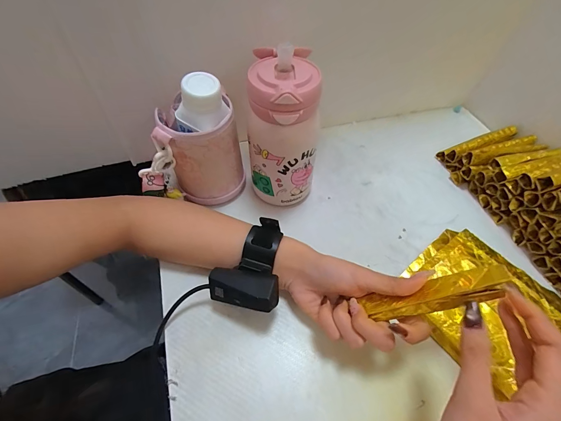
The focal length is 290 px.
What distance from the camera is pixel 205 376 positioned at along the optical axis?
0.29m

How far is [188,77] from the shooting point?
0.30 m

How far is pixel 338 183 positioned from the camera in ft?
1.43

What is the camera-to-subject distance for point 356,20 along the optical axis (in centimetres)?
39.1

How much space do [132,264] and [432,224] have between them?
1.16 m

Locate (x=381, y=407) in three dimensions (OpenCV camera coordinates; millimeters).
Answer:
(93, 180, 270)

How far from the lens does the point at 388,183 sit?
43.6 centimetres

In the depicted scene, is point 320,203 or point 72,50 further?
point 320,203

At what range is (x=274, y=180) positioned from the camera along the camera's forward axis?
0.36 m

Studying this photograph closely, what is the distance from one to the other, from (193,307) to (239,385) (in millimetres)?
92

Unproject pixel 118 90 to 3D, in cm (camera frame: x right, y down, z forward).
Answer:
(-19.5, -14.5, 35.5)

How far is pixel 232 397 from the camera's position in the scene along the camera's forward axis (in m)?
0.28

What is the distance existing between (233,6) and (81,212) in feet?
0.80

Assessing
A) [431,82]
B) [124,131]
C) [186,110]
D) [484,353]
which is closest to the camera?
[484,353]

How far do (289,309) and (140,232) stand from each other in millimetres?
181

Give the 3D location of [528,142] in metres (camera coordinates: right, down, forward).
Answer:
(0.371, -0.102, 0.441)

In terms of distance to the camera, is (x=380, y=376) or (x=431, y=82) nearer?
(x=380, y=376)

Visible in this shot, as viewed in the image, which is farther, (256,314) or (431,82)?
(431,82)

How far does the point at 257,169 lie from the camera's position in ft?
1.20

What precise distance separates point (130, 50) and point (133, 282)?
1.12 m

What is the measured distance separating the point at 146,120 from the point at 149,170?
11.1 centimetres

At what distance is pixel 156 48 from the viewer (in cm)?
28.7

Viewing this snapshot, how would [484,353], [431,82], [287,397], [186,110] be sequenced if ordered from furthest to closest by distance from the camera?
[431,82] → [186,110] → [287,397] → [484,353]
